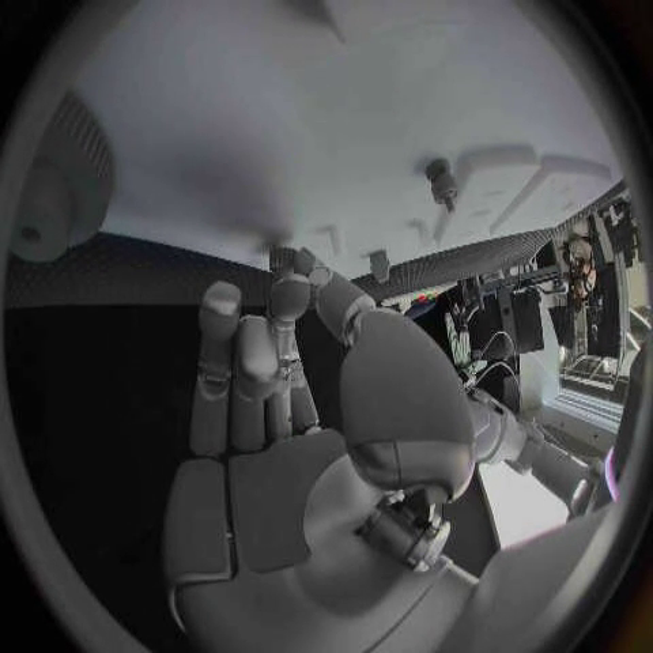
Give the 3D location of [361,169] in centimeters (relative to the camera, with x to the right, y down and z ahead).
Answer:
(1.8, -5.8, 7.2)

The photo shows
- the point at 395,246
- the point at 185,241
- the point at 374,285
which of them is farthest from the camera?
the point at 374,285

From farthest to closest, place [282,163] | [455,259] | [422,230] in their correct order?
[455,259], [422,230], [282,163]

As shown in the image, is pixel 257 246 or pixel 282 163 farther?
pixel 257 246

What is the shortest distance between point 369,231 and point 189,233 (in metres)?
0.12

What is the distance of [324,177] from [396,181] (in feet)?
0.13

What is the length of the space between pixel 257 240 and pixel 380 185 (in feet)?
0.26

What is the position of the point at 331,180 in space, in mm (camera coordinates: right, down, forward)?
(5, -56, 77)

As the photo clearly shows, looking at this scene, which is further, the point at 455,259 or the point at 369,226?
the point at 455,259

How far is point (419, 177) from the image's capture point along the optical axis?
78 mm

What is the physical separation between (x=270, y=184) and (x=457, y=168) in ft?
0.32

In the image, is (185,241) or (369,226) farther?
(369,226)

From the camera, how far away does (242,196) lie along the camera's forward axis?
2.86 inches

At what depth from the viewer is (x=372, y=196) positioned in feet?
0.30

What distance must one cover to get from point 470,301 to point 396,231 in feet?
4.23

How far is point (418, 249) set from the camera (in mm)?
188

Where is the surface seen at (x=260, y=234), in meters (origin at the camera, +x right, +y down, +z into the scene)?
(-0.039, -0.046, 0.107)

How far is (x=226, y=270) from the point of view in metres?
0.15

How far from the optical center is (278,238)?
11.7 centimetres

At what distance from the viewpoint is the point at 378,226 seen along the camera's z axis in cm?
12.8

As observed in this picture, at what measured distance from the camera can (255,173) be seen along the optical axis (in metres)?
0.06

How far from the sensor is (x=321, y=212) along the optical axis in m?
0.10
